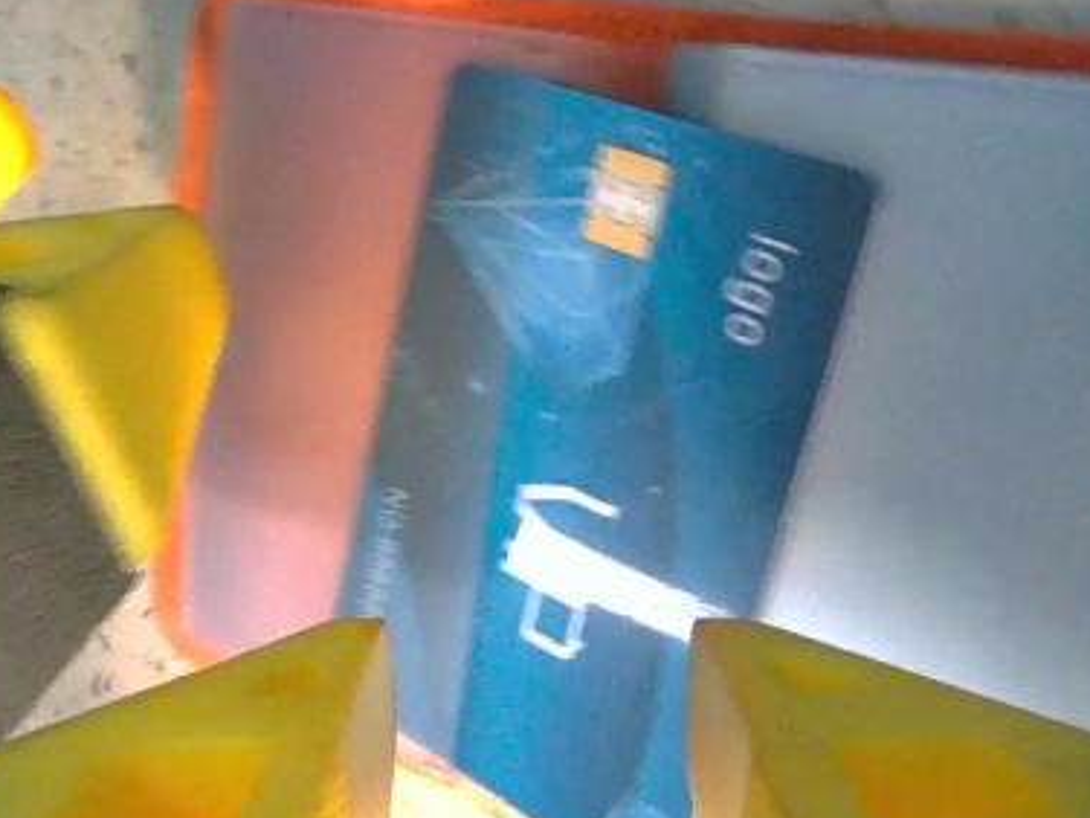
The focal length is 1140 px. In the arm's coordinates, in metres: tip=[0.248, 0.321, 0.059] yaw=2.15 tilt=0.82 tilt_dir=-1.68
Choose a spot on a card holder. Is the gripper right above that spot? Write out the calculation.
Card holder: pixel (984, 332)
Where the gripper would land: (751, 585)
Error right in the picture ≈ 0.023 m
Error up in the picture ≈ 0.027 m
Picture right, in the arm's axes = (cos(yaw), sin(yaw)) = (cos(2.15), sin(2.15)) = (-0.547, 0.837)
Picture up, in the arm's axes = (-sin(yaw), cos(yaw)) = (-0.837, -0.547)
Move = error right × picture right + error up × picture up = 0.023 × (-0.547, 0.837) + 0.027 × (-0.837, -0.547) = (-0.035, 0.004) m
Goal = tip + move = (0.248, 0.321) + (-0.035, 0.004) = (0.213, 0.325) m
Distance to move = √((-0.035)² + 0.004²) = 0.035 m
Lined up (within 0.02 m)? 0.035 ≥ 0.02, so no
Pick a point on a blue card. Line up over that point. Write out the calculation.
Blue card: pixel (607, 390)
Where the gripper would land: (751, 585)
Error right in the picture ≈ -0.014 m
Error up in the picture ≈ 0.020 m
Picture right, in the arm's axes = (cos(yaw), sin(yaw)) = (cos(2.15), sin(2.15)) = (-0.547, 0.837)
Picture up, in the arm's axes = (-sin(yaw), cos(yaw)) = (-0.837, -0.547)
Move = error right × picture right + error up × picture up = -0.014 × (-0.547, 0.837) + 0.020 × (-0.837, -0.547) = (-0.009, -0.023) m
Goal = tip + move = (0.248, 0.321) + (-0.009, -0.023) = (0.239, 0.298) m
Distance to move = √((-0.009)² + (-0.023)²) = 0.025 m
Lined up to begin with (within 0.02 m)? 0.025 ≥ 0.02, so no
